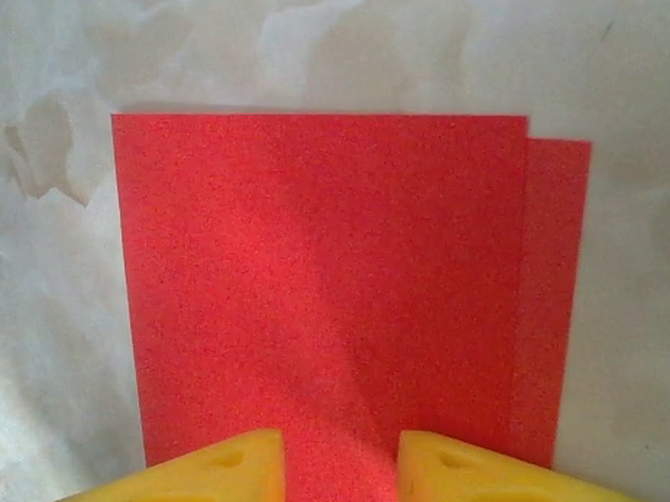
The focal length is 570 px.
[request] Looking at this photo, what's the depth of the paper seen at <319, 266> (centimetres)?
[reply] From where the picture was taken, the paper seen at <319, 266> is about 9.6 centimetres away.
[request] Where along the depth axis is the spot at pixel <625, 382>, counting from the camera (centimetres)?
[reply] The depth of the spot at pixel <625, 382> is 6.9 centimetres.
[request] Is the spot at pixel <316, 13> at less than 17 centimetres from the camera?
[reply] yes
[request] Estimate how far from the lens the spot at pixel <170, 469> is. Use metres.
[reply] From the lens, the spot at pixel <170, 469> is about 0.076 metres away.
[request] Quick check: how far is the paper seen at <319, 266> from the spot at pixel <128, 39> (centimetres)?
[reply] The direct distance between the paper seen at <319, 266> and the spot at pixel <128, 39> works out to 6.6 centimetres.
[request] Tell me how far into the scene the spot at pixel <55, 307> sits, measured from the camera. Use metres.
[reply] Relative to the camera, the spot at pixel <55, 307> sits at a depth of 0.167 metres.
